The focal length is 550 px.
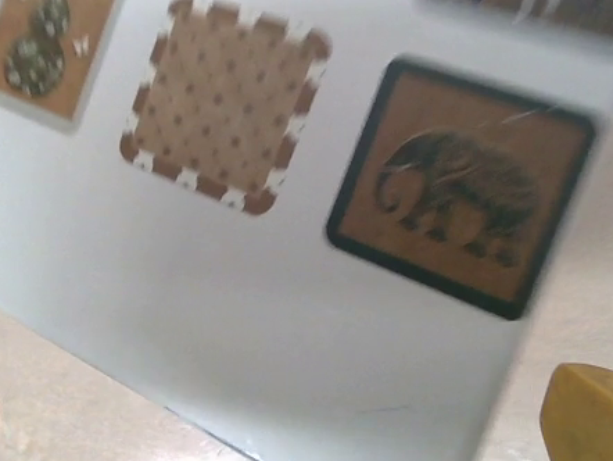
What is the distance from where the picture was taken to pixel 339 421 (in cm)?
10.9

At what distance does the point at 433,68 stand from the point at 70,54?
84 mm

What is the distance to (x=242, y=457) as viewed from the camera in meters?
0.20

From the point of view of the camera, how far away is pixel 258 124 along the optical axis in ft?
0.36

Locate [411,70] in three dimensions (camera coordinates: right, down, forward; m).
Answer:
(0.020, -0.030, 0.103)

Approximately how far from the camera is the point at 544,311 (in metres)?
0.18

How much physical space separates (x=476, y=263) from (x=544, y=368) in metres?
0.10

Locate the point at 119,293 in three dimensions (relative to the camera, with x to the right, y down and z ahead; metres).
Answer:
(-0.042, 0.014, 0.121)

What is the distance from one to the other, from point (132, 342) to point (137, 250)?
20mm

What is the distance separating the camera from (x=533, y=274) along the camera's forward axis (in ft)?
0.33

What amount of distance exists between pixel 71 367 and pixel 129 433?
0.120 feet

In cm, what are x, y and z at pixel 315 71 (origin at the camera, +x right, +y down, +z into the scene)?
(0.2, -3.2, 10.8)

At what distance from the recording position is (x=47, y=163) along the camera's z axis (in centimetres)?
12.5

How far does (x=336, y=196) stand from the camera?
0.11 meters

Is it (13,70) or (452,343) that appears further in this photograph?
(13,70)

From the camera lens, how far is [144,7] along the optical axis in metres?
0.12

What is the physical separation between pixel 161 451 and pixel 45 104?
0.471ft

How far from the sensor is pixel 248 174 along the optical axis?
11.2 cm

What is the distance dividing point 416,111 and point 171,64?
54 millimetres

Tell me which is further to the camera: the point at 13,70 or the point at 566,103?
the point at 13,70
